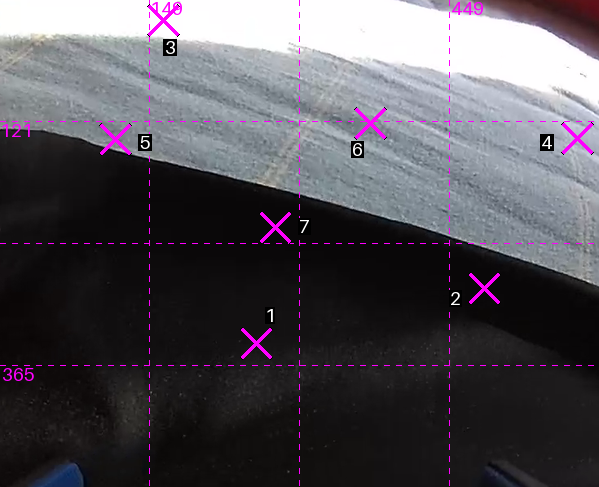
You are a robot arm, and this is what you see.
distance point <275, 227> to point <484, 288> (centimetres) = 8.6
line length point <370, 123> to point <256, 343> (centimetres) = 17.5
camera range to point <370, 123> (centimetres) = 33.0
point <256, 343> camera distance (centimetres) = 19.5
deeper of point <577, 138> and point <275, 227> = point <577, 138>
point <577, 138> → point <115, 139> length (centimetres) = 31.7
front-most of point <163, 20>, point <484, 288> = point <484, 288>
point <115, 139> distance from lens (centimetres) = 26.5
